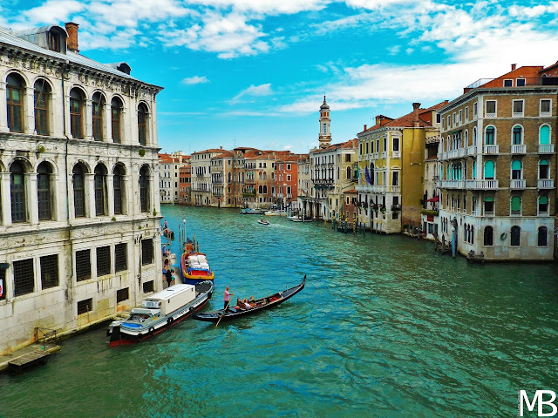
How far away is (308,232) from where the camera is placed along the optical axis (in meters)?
47.7

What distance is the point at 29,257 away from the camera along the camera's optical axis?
14258 millimetres

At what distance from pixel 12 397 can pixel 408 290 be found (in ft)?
57.5

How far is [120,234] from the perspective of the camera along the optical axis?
17.6 meters

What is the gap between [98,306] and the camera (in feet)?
54.8

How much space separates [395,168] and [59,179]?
111 ft

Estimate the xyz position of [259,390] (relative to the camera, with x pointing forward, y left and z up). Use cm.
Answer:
(1306, 57, -527)

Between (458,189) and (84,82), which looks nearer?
(84,82)

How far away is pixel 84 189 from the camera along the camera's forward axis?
1642 cm

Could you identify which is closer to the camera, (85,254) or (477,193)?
(85,254)

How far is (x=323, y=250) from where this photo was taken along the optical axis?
36.1 meters

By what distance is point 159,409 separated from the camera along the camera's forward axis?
12.0 m

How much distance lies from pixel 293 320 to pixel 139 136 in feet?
33.1

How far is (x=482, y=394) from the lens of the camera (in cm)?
1263

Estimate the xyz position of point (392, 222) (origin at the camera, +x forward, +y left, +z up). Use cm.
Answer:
(4353, -1099, -131)

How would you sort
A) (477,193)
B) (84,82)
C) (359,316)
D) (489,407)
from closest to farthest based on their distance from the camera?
(489,407) < (84,82) < (359,316) < (477,193)

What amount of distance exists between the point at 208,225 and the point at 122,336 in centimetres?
4052

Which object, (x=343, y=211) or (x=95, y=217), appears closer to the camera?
(x=95, y=217)

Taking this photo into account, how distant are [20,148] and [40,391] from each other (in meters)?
7.25

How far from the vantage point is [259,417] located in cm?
1177

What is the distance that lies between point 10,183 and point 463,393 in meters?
14.9

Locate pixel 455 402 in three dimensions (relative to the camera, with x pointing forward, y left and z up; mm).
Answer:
(12234, -4792, -5265)

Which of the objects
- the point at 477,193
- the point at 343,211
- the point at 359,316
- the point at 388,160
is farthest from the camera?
the point at 343,211
